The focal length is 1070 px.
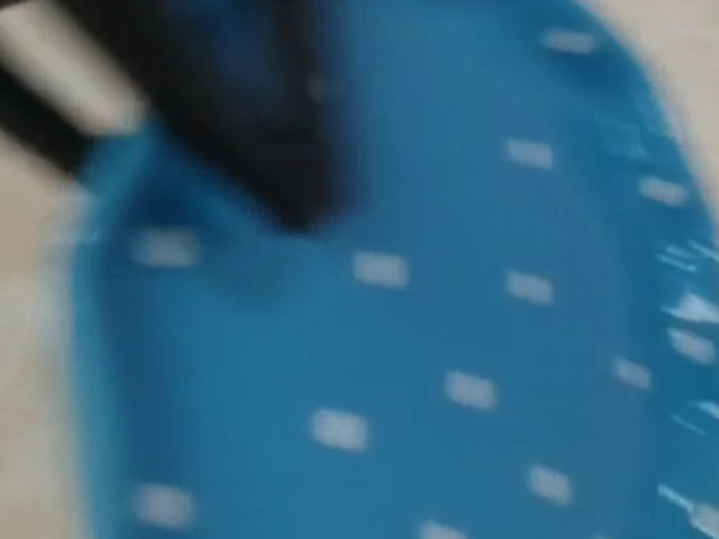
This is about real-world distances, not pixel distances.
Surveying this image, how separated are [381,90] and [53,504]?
0.162 metres

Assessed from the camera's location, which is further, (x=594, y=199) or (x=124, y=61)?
(x=594, y=199)

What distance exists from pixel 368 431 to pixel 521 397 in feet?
0.152

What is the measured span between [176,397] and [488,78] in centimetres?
11.0

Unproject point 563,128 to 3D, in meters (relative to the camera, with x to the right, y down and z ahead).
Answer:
(0.050, -0.035, 0.256)

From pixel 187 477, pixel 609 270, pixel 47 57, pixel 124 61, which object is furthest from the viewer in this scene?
pixel 47 57

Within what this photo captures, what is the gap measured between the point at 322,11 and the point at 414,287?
6.7 centimetres

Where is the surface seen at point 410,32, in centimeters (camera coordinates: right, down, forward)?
(1.1, -5.1, 22.6)

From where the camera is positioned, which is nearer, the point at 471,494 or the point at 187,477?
the point at 187,477

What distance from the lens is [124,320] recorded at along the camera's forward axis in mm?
165

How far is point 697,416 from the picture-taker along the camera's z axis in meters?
0.260

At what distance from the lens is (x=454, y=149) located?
23.3 cm

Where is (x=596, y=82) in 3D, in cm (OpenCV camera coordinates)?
(5.8, -4.6, 25.7)

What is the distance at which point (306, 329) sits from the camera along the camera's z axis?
7.67 inches

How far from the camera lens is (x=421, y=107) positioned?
8.92 inches

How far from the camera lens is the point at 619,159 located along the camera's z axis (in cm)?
26.4

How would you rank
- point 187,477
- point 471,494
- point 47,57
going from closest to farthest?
point 187,477, point 471,494, point 47,57

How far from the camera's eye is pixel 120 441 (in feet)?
0.536

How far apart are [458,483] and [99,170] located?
0.102 m

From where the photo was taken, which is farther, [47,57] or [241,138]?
[47,57]

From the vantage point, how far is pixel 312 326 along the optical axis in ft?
0.644

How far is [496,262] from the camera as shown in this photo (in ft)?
0.778

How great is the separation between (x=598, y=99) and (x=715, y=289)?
0.192 ft
